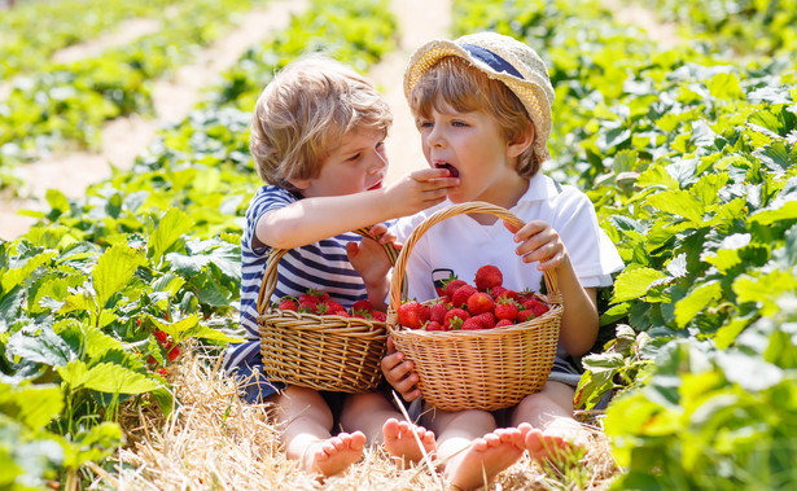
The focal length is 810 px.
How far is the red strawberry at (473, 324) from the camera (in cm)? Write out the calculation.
Edges: (460, 328), (484, 326)
True size ≈ 7.4 cm
Size in the image = √((484 - 460)² + (328 - 326)²) = 24 px
Distance from the camera = focal length · true size / size in the image = 810 · 7.4 / 24 = 249.8 cm
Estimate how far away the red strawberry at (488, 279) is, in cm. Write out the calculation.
Edges: (474, 278), (503, 278)
True size ≈ 9.9 cm
Size in the image = 503 - 474 = 29 px
Distance from the camera = focal length · true size / size in the image = 810 · 9.9 / 29 = 276.5 cm
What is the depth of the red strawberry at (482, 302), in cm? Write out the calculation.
Edges: (466, 303), (494, 303)
True size ≈ 8.9 cm
Size in the image = 494 - 466 = 28 px
Distance from the camera = focal length · true size / size in the image = 810 · 8.9 / 28 = 257.5 cm
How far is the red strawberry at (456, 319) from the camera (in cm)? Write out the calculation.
Edges: (443, 317), (470, 317)
True size ≈ 8.5 cm
Size in the image = 470 - 443 = 27 px
Distance from the camera = focal length · true size / size in the image = 810 · 8.5 / 27 = 255.0 cm
